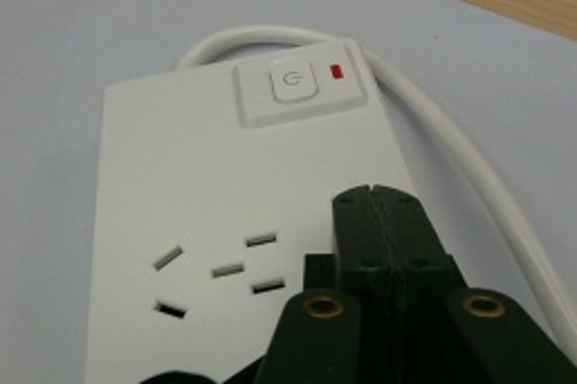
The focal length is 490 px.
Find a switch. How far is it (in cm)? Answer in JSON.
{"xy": [292, 72], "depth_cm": 15.4}
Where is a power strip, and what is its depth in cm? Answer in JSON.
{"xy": [241, 138], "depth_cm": 14.3}
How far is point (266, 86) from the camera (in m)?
0.15
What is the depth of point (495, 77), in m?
0.19
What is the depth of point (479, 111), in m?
0.18
